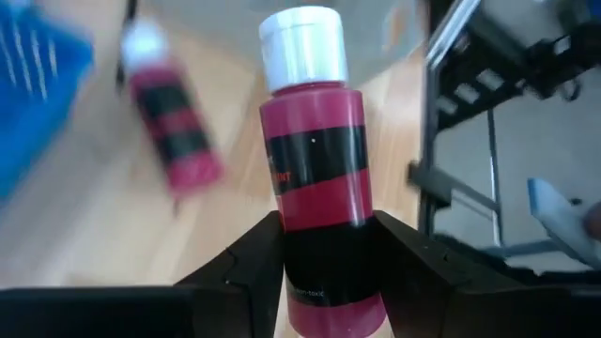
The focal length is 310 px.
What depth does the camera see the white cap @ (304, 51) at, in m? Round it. roughly 0.09m
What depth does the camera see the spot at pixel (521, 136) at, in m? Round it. roughly 2.39m
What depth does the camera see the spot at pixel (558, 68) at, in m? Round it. roughly 0.48m
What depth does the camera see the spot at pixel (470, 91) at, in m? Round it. roughly 0.54m
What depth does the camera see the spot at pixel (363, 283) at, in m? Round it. roughly 0.09m
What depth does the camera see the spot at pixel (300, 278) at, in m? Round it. roughly 0.09m
